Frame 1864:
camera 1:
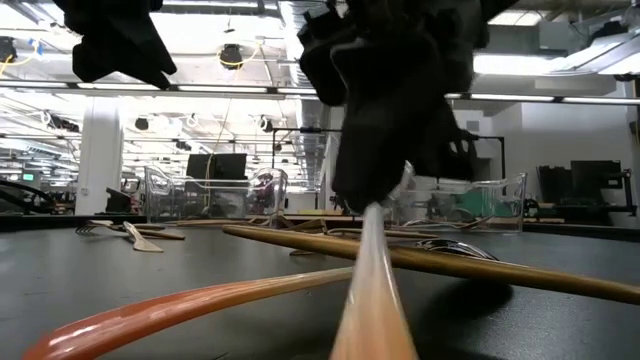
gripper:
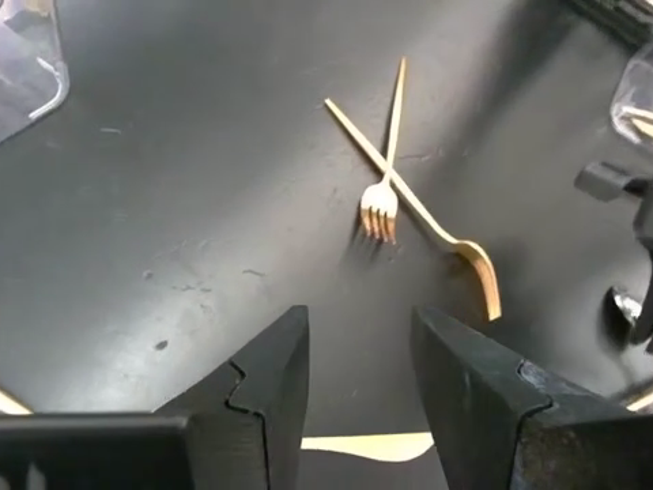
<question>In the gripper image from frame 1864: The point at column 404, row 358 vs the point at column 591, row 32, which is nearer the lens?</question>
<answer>the point at column 404, row 358</answer>
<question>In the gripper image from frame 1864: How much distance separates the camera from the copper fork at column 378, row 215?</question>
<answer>32.3 centimeters</answer>
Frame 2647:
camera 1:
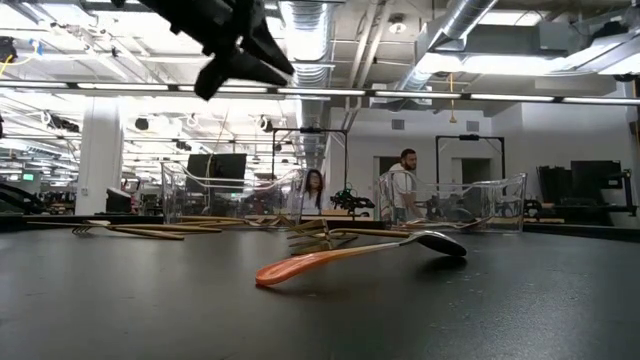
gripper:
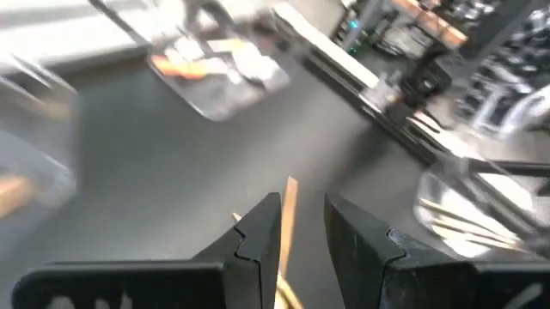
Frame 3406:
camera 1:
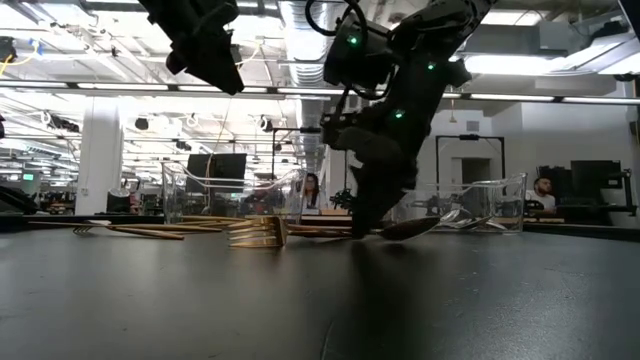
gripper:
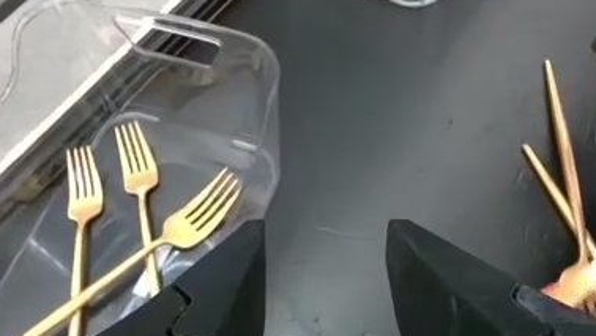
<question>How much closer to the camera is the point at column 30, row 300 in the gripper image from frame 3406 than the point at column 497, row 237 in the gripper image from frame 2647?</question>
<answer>16.5 centimeters</answer>
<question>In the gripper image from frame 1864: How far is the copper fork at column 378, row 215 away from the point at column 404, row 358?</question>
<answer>10.3 centimeters</answer>
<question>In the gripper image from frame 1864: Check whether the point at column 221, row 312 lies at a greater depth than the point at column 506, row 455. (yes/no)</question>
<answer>yes</answer>
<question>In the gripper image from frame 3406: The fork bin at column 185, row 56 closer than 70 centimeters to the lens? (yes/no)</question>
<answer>yes</answer>
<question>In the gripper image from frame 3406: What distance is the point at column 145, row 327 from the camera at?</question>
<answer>6.2 centimeters</answer>
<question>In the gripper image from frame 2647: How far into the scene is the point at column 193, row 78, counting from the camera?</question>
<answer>42.9 centimeters</answer>
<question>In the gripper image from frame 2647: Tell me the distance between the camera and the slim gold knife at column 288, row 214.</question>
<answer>35.3 centimeters</answer>
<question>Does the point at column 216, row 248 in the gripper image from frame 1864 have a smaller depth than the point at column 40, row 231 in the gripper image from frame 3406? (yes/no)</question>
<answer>yes</answer>
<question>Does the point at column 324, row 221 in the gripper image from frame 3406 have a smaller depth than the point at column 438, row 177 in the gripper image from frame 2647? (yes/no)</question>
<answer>yes</answer>
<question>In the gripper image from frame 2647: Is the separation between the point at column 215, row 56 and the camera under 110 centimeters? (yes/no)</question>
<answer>yes</answer>
